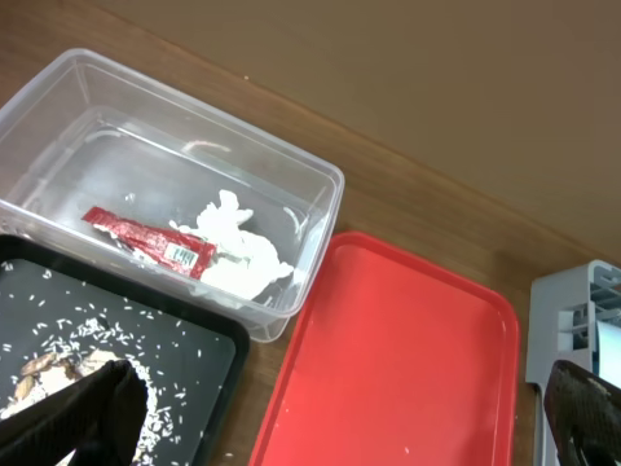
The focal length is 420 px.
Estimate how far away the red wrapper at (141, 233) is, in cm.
43.9
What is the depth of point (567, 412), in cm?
8.6
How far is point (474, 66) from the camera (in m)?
0.512
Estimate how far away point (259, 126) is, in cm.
58.8
